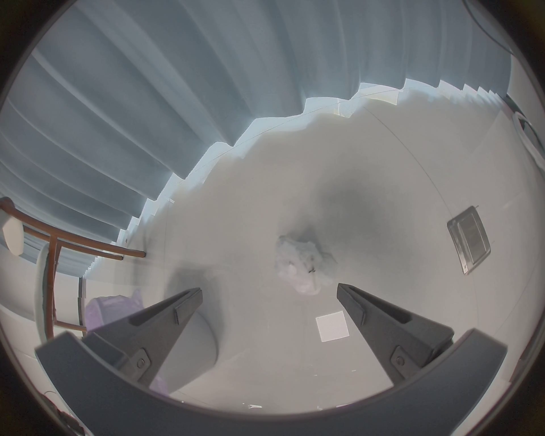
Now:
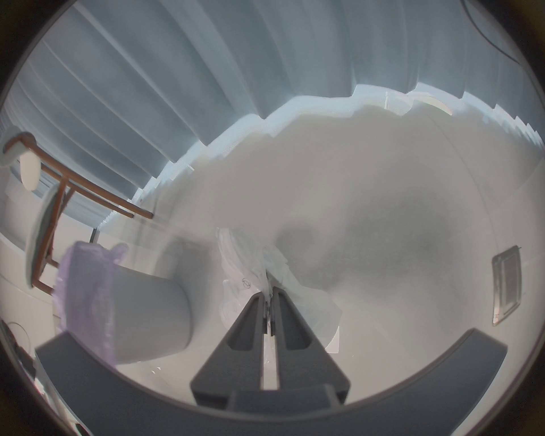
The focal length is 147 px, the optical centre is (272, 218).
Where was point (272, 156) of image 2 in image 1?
[246, 179]
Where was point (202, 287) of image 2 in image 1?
[216, 306]
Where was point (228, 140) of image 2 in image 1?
[202, 169]
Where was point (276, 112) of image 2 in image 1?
[241, 136]
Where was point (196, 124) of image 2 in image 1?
[170, 161]
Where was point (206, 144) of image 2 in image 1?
[183, 177]
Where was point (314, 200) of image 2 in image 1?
[290, 211]
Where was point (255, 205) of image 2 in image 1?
[243, 225]
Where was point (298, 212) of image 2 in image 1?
[280, 224]
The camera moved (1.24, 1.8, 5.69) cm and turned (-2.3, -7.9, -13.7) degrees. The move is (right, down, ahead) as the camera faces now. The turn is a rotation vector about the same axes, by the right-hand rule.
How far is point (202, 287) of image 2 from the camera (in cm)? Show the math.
Same point in image 1: (216, 306)
Lens distortion: too large to triangulate
Estimated depth ~ 27.0 cm
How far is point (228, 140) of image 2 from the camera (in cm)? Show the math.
Same point in image 1: (202, 169)
Lens distortion: too large to triangulate
Estimated depth ~ 44.8 cm
